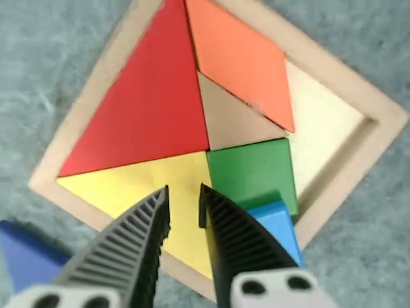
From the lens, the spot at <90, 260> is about 3.3 inches away.
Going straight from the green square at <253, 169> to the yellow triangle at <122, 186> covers 2.3 inches.
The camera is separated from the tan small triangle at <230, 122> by 4.8 inches.
